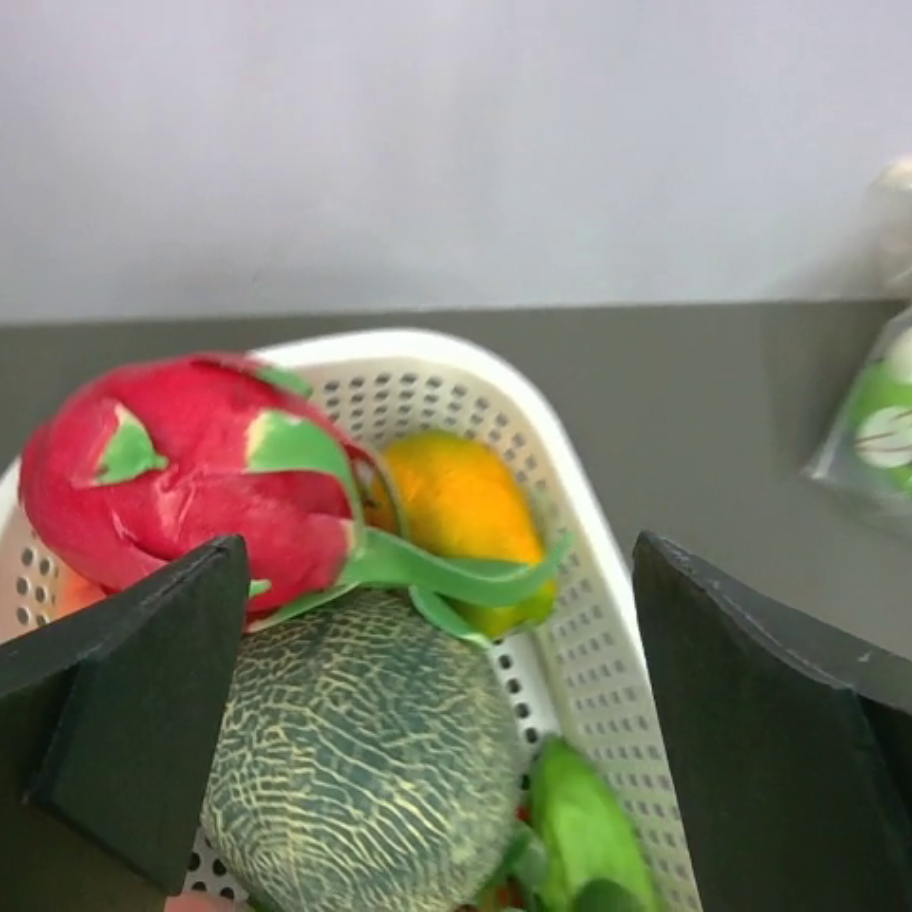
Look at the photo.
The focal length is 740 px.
Q1. Which one, the netted green melon @ (369, 762) or the pink-red dragon fruit @ (179, 477), is not the rightmost of the two?
A1. the pink-red dragon fruit

Q2. If a sheet were pulled sideways across the picture so it covered the pink-red dragon fruit @ (179, 477) before the netted green melon @ (369, 762), which side would it come from, right or left?
A2. left

Q3. Printing this photo line by line beginning at the top, would the netted green melon @ (369, 762) start printing later than the orange-yellow fruit @ (462, 502)?
A3. yes

